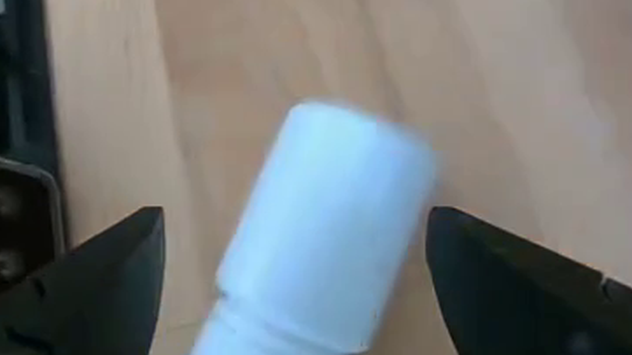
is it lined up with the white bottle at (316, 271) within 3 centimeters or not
yes
